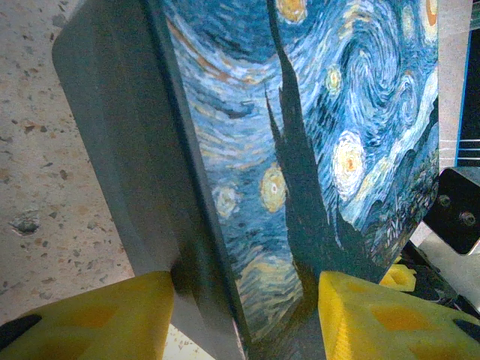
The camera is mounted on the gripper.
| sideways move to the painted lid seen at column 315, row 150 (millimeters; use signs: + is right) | 20 |
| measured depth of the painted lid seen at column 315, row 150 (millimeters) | 83 |
